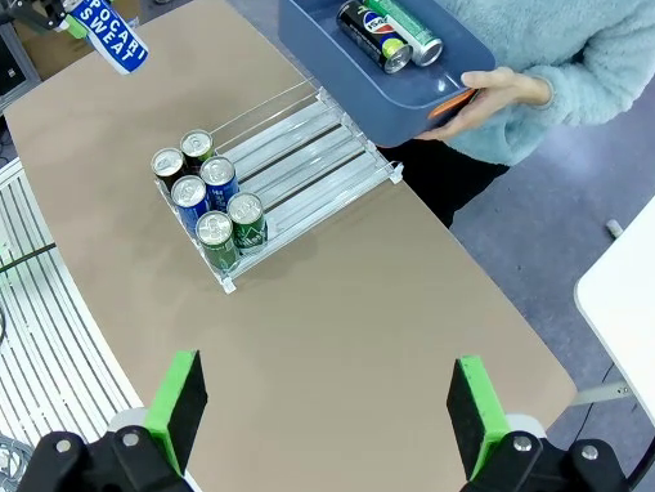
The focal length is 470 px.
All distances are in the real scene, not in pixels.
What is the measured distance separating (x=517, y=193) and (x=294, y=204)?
1.444 meters

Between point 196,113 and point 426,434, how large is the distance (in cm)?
72.5

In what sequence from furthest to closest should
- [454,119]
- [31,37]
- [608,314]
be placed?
[31,37] > [608,314] > [454,119]

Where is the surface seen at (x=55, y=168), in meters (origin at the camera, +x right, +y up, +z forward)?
(-0.542, 0.153, 0.805)

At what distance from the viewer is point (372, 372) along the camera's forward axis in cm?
71.4

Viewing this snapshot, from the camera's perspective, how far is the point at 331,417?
0.684 metres

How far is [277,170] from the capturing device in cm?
82.7

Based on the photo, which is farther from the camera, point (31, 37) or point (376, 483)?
point (31, 37)

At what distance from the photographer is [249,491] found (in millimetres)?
632

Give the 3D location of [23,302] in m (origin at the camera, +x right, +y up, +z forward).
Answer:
(-0.645, -0.123, 0.833)

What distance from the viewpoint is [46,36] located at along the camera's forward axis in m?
1.644

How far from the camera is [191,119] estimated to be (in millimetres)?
864

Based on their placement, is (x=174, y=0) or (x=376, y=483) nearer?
(x=376, y=483)

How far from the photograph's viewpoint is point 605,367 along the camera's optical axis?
5.460 ft

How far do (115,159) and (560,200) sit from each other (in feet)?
6.081

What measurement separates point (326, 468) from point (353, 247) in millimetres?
366

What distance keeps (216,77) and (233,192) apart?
0.346 metres

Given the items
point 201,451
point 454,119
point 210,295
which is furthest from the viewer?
point 210,295

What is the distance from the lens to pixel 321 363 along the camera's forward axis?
0.714 meters

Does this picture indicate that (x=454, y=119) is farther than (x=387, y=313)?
No

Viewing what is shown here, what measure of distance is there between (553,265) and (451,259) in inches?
49.97

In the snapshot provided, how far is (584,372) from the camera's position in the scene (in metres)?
1.655

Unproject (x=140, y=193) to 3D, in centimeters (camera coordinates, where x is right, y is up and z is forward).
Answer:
(-34.2, 9.4, 79.7)
